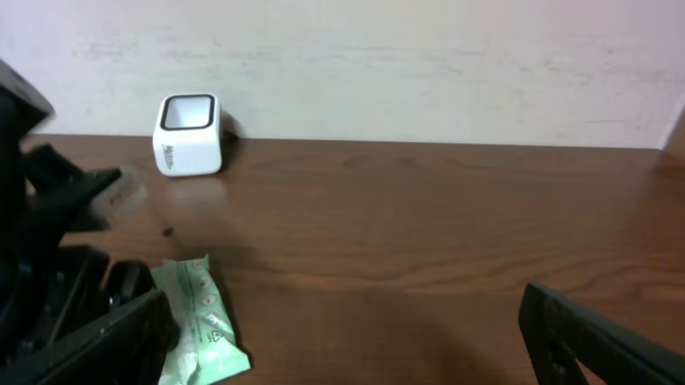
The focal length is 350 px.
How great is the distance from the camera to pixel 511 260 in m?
0.349

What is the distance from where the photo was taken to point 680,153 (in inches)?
22.02

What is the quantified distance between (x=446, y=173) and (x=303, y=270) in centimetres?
27.4

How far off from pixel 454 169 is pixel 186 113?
0.397 meters

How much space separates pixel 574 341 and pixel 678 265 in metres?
0.401

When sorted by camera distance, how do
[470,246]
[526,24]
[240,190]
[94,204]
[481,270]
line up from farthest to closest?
[526,24], [240,190], [470,246], [481,270], [94,204]

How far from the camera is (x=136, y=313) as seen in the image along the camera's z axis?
0.260 ft

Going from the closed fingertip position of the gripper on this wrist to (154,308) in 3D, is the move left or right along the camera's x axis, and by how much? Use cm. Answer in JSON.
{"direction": "left", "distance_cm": 4.6}

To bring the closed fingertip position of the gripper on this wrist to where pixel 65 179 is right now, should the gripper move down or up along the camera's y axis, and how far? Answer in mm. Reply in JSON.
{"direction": "up", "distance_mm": 42}

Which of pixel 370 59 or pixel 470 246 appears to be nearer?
pixel 470 246

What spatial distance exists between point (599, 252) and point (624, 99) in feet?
1.070

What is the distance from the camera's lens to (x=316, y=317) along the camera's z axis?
0.944ft

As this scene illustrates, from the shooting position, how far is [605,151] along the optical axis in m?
0.582

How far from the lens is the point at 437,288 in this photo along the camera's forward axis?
0.316 m

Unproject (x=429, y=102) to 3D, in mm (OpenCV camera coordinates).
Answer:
(144, -142, 555)

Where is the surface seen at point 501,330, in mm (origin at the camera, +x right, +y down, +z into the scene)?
(131, 113, 278)

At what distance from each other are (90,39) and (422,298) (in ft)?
1.965

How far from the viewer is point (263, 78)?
545 mm

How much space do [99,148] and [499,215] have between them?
23.90 inches

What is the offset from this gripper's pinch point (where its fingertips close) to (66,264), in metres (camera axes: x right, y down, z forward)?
(-0.137, 0.002, 0.078)

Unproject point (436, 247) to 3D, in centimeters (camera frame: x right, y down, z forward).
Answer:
(10.2, 5.9, 36.5)

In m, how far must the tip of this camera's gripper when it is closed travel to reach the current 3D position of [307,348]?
0.190

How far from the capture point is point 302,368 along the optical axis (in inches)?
9.82

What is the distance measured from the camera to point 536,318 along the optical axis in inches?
3.48

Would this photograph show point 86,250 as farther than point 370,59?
No

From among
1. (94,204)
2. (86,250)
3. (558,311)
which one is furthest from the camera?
(94,204)

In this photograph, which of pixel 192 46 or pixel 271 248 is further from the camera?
pixel 192 46
